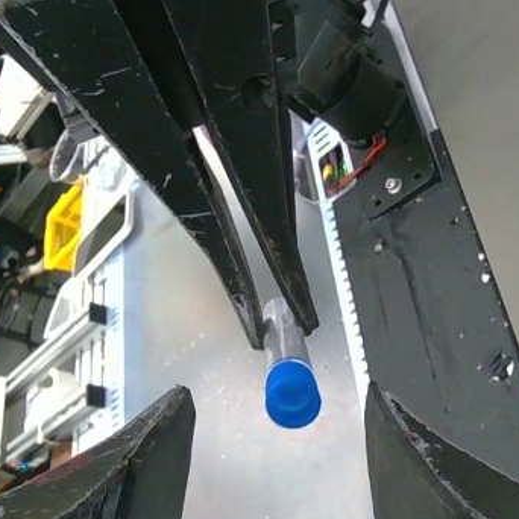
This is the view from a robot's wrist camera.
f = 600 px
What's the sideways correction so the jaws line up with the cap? right 3 millimeters
